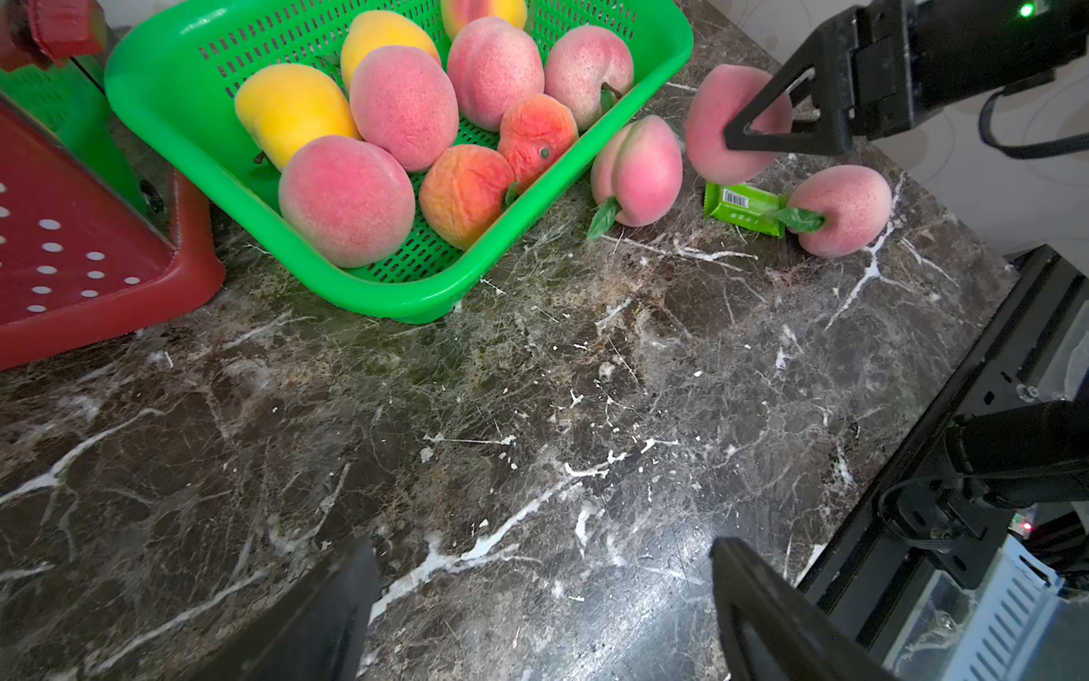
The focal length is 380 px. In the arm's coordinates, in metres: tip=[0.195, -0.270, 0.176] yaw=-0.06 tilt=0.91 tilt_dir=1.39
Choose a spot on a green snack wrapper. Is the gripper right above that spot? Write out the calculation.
Green snack wrapper: at (744, 208)
Where the gripper would land: (500, 537)
Error right in the image: about 0.222 m
Error up in the image: about 0.266 m
Image right, in the arm's axes = (cos(yaw), sin(yaw)) = (cos(-0.06), sin(-0.06)) = (0.998, -0.060)
Image up, in the arm's axes = (-sin(yaw), cos(yaw)) = (0.060, 0.998)
Move = error right * image right + error up * image up = 0.222 * (0.998, -0.060) + 0.266 * (0.060, 0.998) = (0.238, 0.252) m
New position = tip + move = (0.195, -0.270) + (0.238, 0.252) = (0.433, -0.018) m
Length of the move = sqrt(0.238^2 + 0.252^2) = 0.347 m
Lined up (within 0.02 m)? 0.347 >= 0.02, so no
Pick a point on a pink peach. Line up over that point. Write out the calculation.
Pink peach: at (708, 127)
Where the gripper would land: (500, 537)
Error right in the image: about 0.140 m
Error up in the image: about 0.260 m
Image right, in the arm's axes = (cos(yaw), sin(yaw)) = (cos(-0.06), sin(-0.06)) = (0.998, -0.060)
Image up, in the arm's axes = (-sin(yaw), cos(yaw)) = (0.060, 0.998)
Move = error right * image right + error up * image up = 0.140 * (0.998, -0.060) + 0.260 * (0.060, 0.998) = (0.155, 0.251) m
New position = tip + move = (0.195, -0.270) + (0.155, 0.251) = (0.350, -0.019) m
Length of the move = sqrt(0.155^2 + 0.251^2) = 0.295 m
Already lined up (within 0.02 m)? 0.295 >= 0.02, so no
